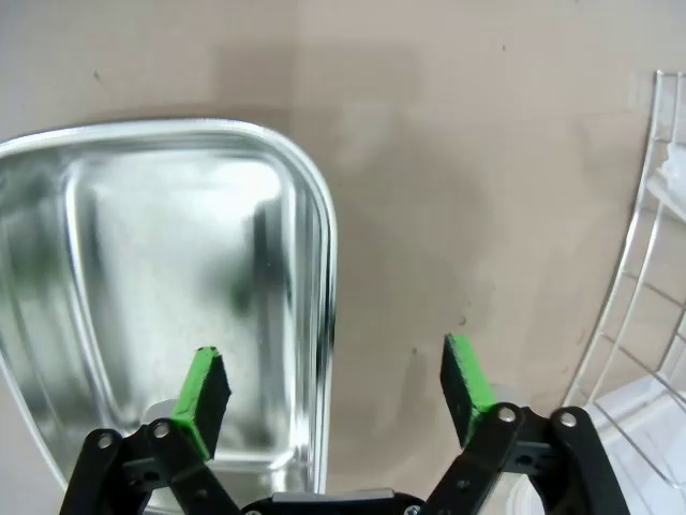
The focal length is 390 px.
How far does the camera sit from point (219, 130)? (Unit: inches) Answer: 5.2 inches
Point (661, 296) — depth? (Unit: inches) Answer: 7.5 inches
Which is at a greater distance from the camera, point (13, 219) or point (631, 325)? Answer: point (631, 325)
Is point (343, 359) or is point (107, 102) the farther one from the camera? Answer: point (343, 359)
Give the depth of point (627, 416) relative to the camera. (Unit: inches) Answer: 7.5 inches
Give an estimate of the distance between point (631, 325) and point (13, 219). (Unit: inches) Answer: 13.6 inches
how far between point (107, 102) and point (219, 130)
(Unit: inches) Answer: 2.1 inches
